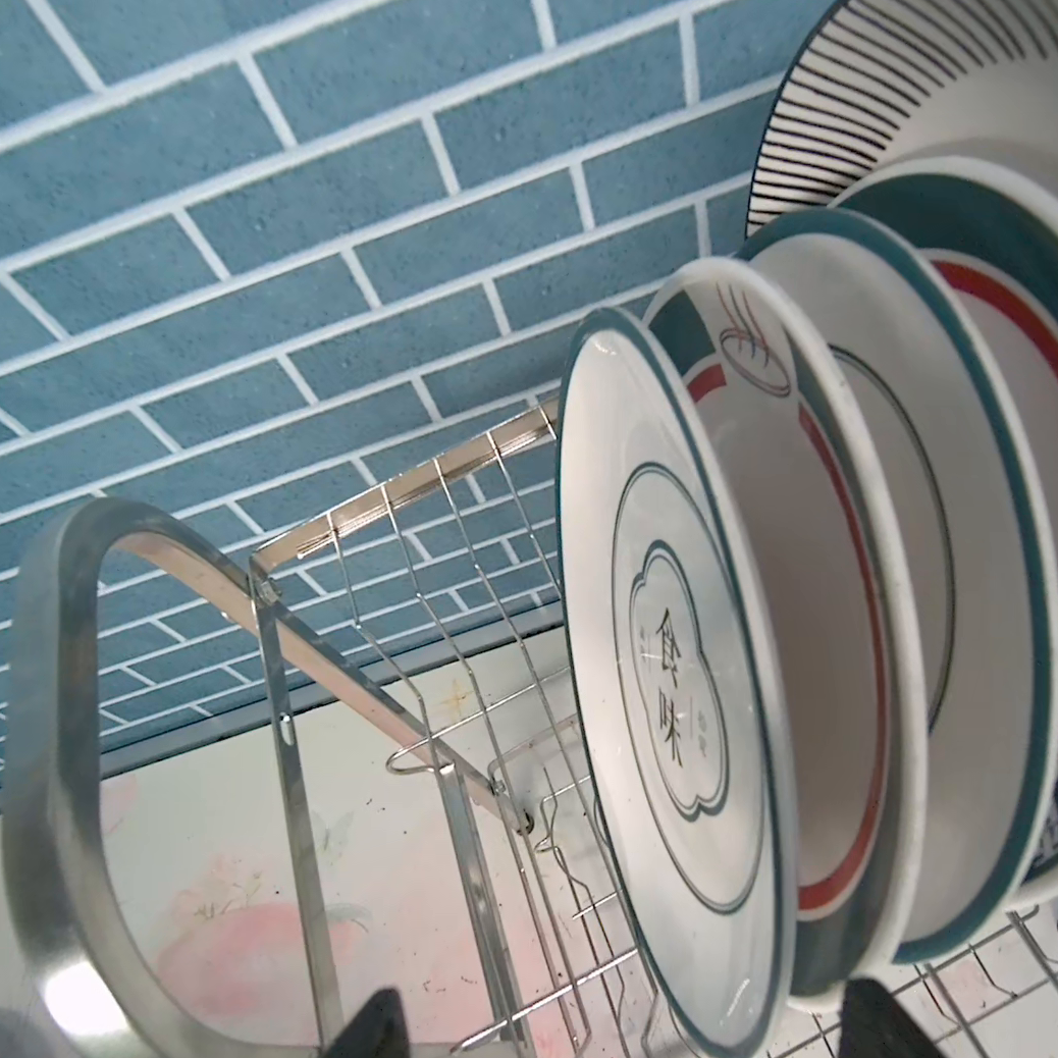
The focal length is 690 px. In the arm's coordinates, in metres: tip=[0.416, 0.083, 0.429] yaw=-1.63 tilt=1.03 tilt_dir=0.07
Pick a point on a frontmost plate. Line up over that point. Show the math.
Frontmost plate: pixel (676, 675)
Spot straight below the gripper: (686, 1041)
Error right in the image ≈ 0.005 m
Error up in the image ≈ 0.080 m
Image right, in the arm's axes = (cos(yaw), sin(yaw)) = (cos(-1.63), sin(-1.63)) = (-0.059, -0.998)
Image up, in the arm's axes = (-sin(yaw), cos(yaw)) = (0.998, -0.059)
Move = error right × image right + error up × image up = 0.005 × (-0.059, -0.998) + 0.080 × (0.998, -0.059) = (0.080, -0.010) m
Target = tip + move = (0.416, 0.083) + (0.080, -0.010) = (0.496, 0.073) m
Length of the move = √(0.080² + (-0.010)²) = 0.081 m
Lined up before moving (within 0.02 m)? 0.081 ≥ 0.02, so no
